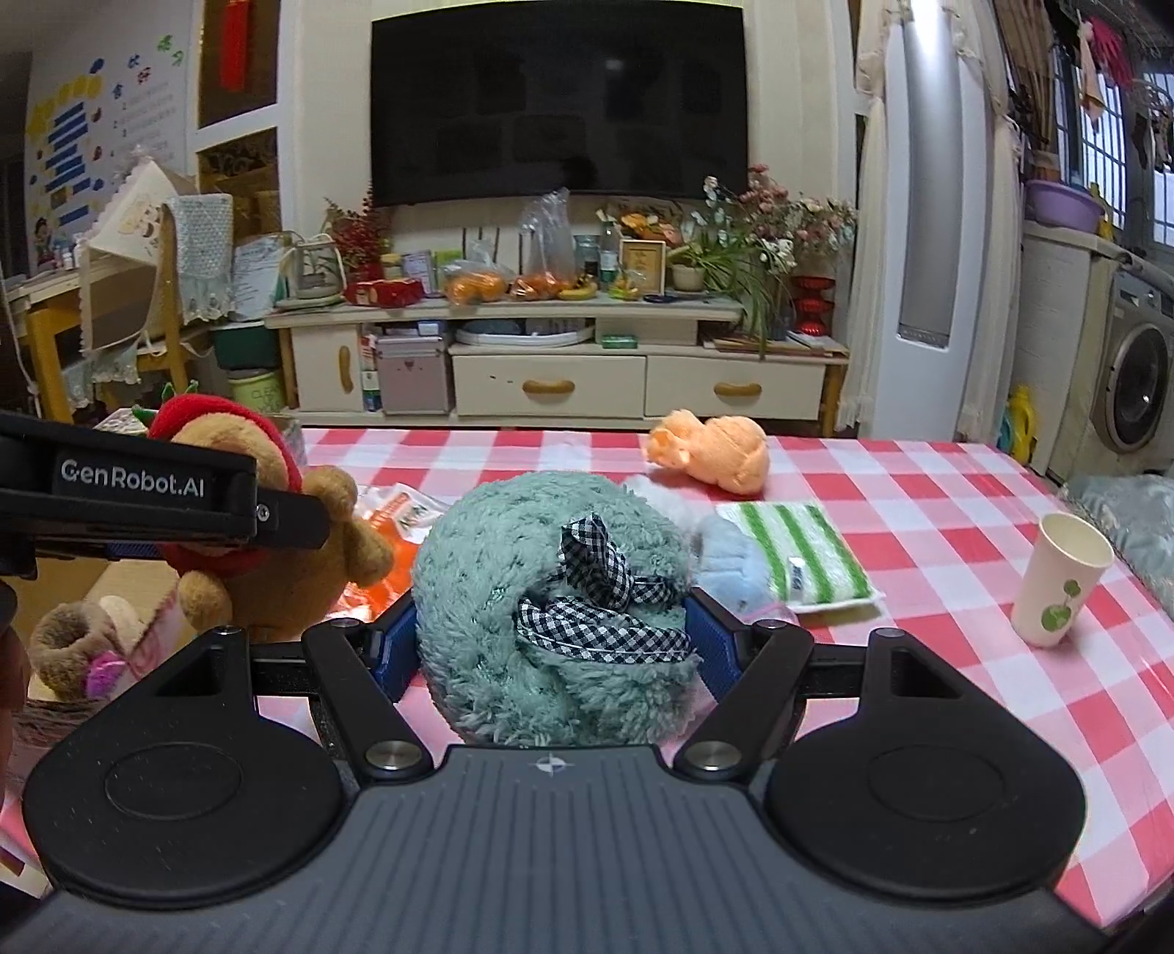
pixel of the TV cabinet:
(588, 382)
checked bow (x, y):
(594, 568)
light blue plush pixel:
(727, 558)
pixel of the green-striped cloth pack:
(800, 555)
